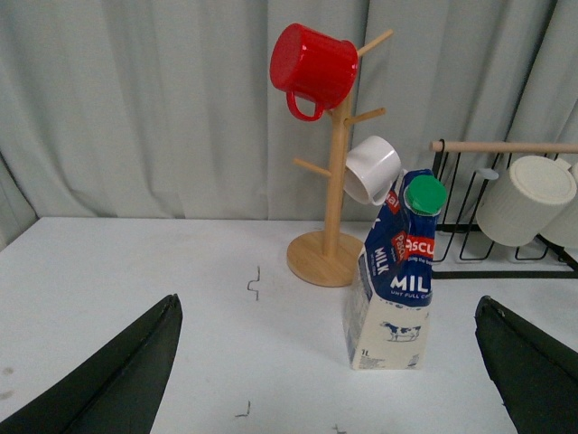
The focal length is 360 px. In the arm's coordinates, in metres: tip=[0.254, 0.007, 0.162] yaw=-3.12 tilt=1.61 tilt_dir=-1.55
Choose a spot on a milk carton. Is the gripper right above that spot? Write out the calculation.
Milk carton: pixel (395, 276)
Spot straight below the gripper: below the picture
Error right in the picture ≈ 0.084 m
Error up in the picture ≈ 0.162 m
Picture right, in the arm's axes = (cos(yaw), sin(yaw)) = (cos(-3.12), sin(-3.12)) = (-1.000, -0.022)
Picture up, in the arm's axes = (-sin(yaw), cos(yaw)) = (0.022, -1.000)
Move = error right × picture right + error up × picture up = 0.084 × (-1.000, -0.022) + 0.162 × (0.022, -1.000) = (-0.080, -0.164) m
Goal = tip + move = (0.254, 0.007) + (-0.080, -0.164) = (0.174, -0.157) m
Distance to move = √((-0.080)² + (-0.164)²) = 0.182 m
Lined up (within 0.02 m)? 0.182 ≥ 0.02, so no
